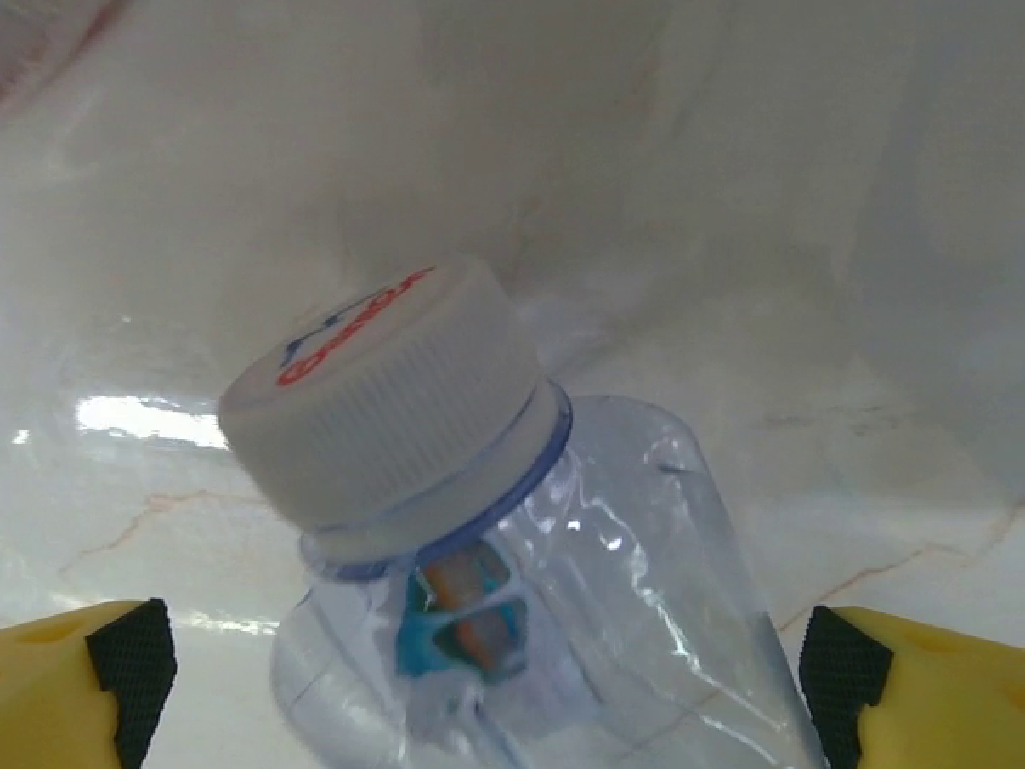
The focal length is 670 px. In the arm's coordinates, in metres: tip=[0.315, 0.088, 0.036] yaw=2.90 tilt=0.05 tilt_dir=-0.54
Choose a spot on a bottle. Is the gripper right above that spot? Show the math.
Bottle: pixel (573, 613)
Spot straight below the gripper: (493, 547)
Error right in the image ≈ 0.014 m
Error up in the image ≈ -0.005 m
Image right, in the arm's axes = (cos(yaw), sin(yaw)) = (cos(2.90), sin(2.90)) = (-0.971, 0.239)
Image up, in the arm's axes = (-sin(yaw), cos(yaw)) = (-0.239, -0.971)
Move = error right * image right + error up * image up = 0.014 * (-0.971, 0.239) + (-0.005) * (-0.239, -0.971) = (-0.012, 0.008) m
Goal = tip + move = (0.315, 0.088) + (-0.012, 0.008) = (0.303, 0.096) m
Distance to move = sqrt((-0.012)^2 + 0.008^2) = 0.014 m
Lined up (within 0.02 m)? 0.014 < 0.02, so yes
